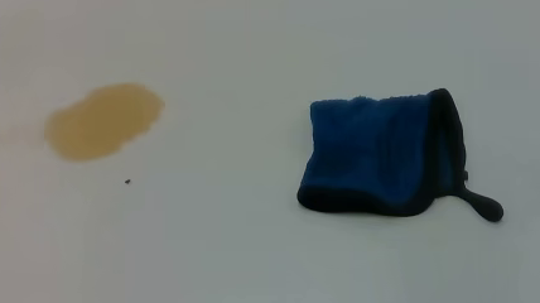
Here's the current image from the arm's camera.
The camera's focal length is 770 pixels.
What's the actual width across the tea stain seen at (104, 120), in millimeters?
92 millimeters
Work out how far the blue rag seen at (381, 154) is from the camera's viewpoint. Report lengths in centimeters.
57.6 centimeters
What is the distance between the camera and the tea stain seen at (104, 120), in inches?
24.4 inches
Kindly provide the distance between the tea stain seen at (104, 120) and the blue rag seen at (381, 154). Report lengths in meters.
0.228 meters
